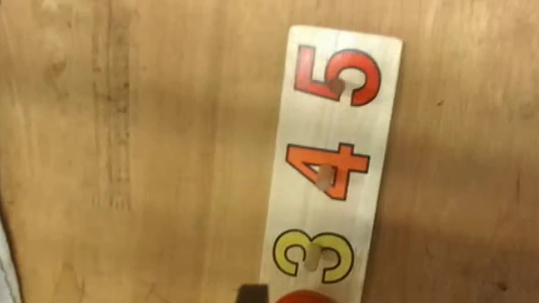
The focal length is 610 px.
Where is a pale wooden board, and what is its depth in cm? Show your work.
Location: (321, 122)
Opposite edges: (268, 209), (372, 223)
Size in pixels = √((372 − 268)² + (223 − 209)²) = 105 px
Actual size ≈ 5.2 cm
Distance from the camera = focal length × actual size ÷ size in pixels = 610 × 5.2 ÷ 105 = 30.2 cm
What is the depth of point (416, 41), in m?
0.294
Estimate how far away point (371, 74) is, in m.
0.287
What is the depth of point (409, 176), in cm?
30.9
